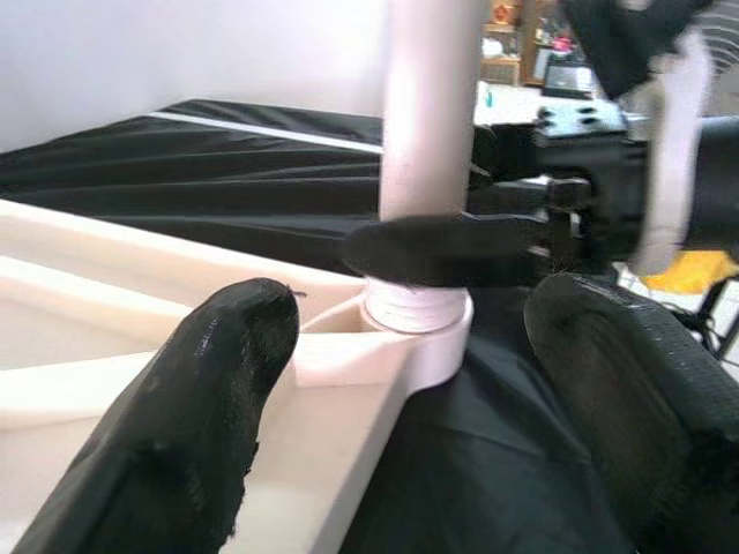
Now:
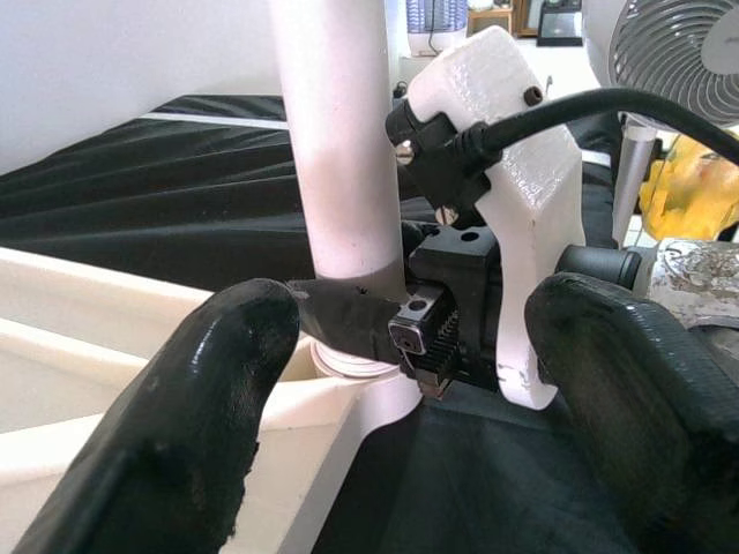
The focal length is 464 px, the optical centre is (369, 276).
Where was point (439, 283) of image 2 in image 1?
moved
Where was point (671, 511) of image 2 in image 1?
on the gripper
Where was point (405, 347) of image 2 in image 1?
moved
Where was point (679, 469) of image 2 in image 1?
on the gripper
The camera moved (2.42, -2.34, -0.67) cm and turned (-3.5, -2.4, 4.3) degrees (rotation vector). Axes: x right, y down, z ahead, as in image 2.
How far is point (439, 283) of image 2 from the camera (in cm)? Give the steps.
Same point in image 1: it moved, so can't triangulate
Depth ≈ 17.6 cm
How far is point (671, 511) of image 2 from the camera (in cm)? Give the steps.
Same point in image 1: it moves with the camera, so can't triangulate
Depth ≈ 6.1 cm
